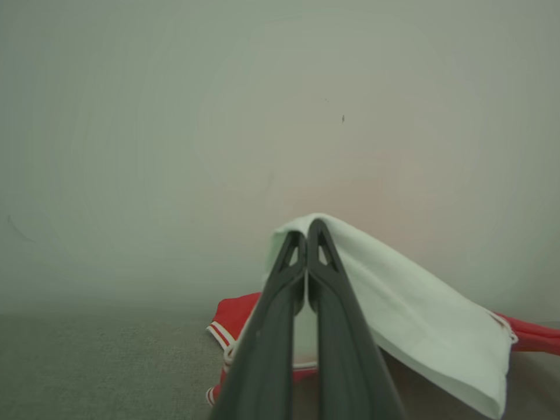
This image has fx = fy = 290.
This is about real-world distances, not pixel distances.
- What's the straight distance from the point at (177, 236) over to the point at (461, 248)? Use a full sentence.
- distance from the point at (177, 236) to the point at (461, 248) is roughly 19.5 in
- Along the viewing direction, how far away is the point at (541, 64)? Use a full sentence.
- The camera's distance to the point at (541, 64) comes out to 16.2 in.
- Given 30 in, is the point at (490, 179) nearer the camera than that? Write 1 for yes and 0 for no.
- 1
